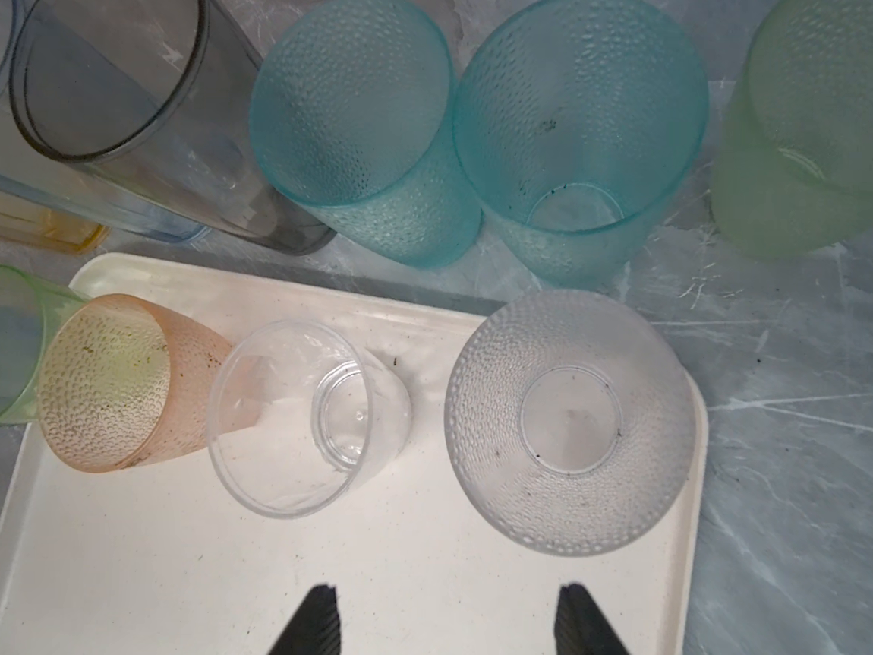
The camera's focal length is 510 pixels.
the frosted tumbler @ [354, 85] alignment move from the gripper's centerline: left: 1.5 inches, up: 2.9 inches
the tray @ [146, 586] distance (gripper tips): 11.0 inches
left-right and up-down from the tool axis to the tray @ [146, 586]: left: 6.8 inches, down: 6.7 inches
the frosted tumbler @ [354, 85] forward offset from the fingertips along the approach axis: 6.5 inches
